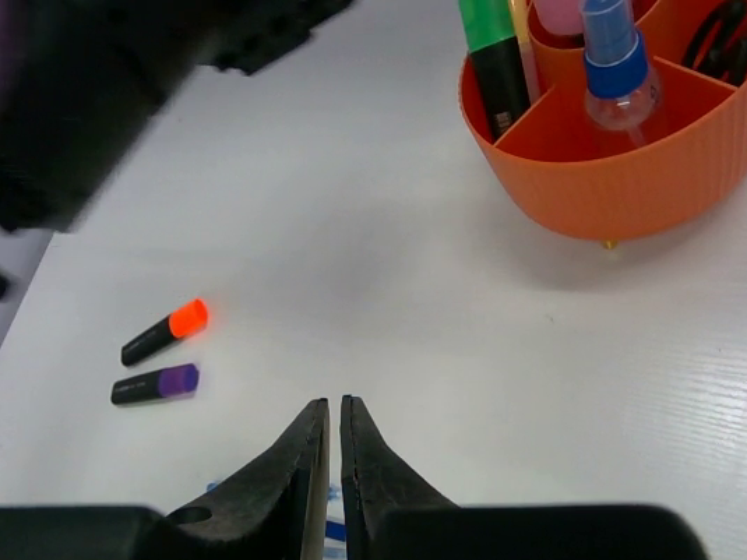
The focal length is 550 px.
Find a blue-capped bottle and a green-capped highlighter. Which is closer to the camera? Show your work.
Blue-capped bottle: pixel (623, 98), depth ≈ 24.1 cm
Green-capped highlighter: pixel (489, 31), depth ≈ 28.2 cm
Comparison: 24.1 < 28.2
Answer: blue-capped bottle
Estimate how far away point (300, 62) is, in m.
0.570
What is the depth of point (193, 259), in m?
0.541
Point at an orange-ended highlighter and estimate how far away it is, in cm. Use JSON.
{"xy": [189, 320], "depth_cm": 48.7}
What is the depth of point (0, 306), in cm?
70.8
